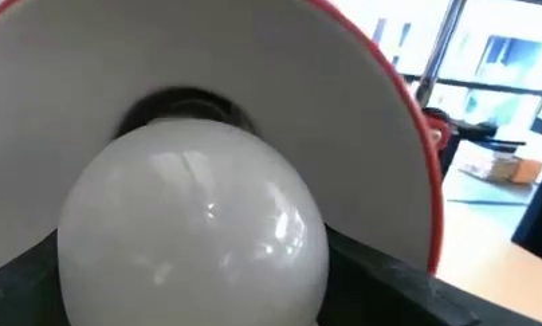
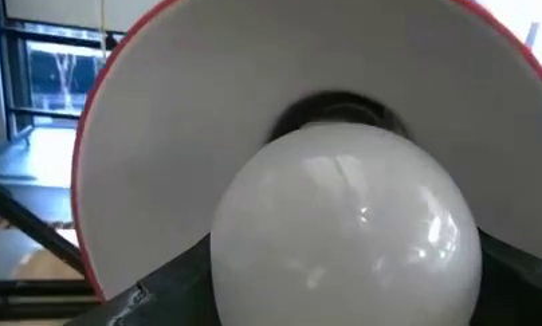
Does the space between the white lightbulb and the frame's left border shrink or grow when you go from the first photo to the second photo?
Grow
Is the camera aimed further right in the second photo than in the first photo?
No
